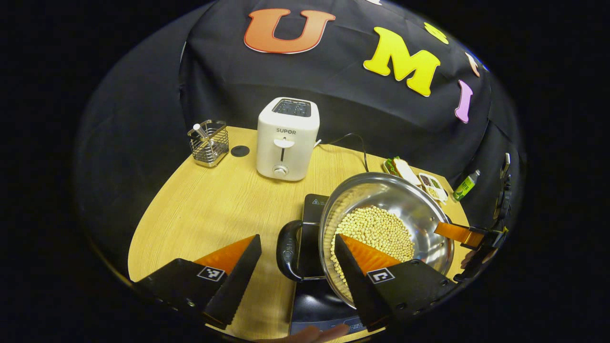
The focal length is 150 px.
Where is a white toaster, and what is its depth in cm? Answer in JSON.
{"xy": [289, 117], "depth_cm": 26.3}
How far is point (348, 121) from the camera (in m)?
0.520
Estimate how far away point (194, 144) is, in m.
0.283
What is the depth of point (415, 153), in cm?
59.0
